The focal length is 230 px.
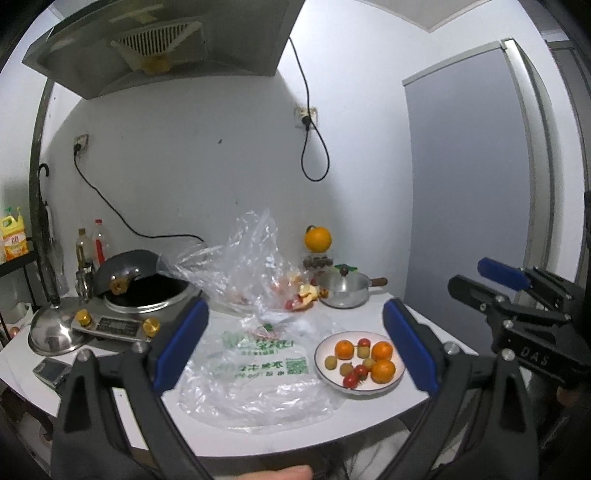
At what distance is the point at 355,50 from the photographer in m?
0.801

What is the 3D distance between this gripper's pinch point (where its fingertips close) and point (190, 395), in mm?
329

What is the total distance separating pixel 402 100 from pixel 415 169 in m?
0.505

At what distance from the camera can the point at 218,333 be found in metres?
0.460

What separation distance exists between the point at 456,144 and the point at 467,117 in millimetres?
98

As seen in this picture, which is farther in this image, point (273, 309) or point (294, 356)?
point (273, 309)

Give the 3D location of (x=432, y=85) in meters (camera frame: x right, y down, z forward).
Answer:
(0.473, -0.525, 0.529)

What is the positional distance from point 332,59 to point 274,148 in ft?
1.778

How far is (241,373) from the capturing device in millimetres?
372

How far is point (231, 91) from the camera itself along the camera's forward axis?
0.728 m

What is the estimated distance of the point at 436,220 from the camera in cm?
65.4

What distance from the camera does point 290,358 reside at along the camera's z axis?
0.425 m

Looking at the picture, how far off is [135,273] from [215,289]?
0.241 metres

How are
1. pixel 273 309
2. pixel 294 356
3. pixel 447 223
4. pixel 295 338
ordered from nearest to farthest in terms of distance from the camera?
pixel 294 356, pixel 295 338, pixel 273 309, pixel 447 223

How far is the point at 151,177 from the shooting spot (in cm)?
71.5

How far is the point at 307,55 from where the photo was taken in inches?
30.01

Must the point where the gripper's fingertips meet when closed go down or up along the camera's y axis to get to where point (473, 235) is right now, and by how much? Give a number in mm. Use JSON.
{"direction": "up", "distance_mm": 43}

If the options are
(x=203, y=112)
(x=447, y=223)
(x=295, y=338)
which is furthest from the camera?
(x=203, y=112)

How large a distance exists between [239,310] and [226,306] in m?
0.038

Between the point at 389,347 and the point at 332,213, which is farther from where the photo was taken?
the point at 332,213

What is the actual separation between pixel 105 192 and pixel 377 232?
119.5 centimetres

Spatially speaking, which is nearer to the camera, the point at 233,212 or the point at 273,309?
the point at 273,309

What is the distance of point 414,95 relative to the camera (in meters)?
0.627

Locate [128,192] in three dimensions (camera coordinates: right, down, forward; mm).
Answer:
(-644, -182, 699)

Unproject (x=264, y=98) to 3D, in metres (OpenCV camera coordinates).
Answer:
(-0.116, -0.552, 0.765)

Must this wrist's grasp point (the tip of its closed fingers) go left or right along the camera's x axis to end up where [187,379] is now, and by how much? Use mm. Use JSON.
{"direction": "left", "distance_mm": 192}

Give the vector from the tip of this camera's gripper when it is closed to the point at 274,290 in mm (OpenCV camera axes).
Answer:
(-50, 102, 458)
